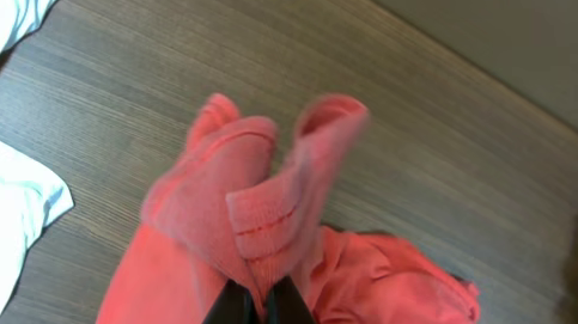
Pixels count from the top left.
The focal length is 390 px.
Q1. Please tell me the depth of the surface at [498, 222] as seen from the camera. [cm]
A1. 50.3 centimetres

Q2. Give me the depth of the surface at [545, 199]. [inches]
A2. 21.0 inches

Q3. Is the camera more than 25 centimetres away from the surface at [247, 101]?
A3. yes

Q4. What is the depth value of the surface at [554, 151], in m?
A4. 0.550 metres

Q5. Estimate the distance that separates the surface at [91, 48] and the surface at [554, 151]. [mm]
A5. 594 millimetres

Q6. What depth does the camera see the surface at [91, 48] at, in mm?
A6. 366 millimetres

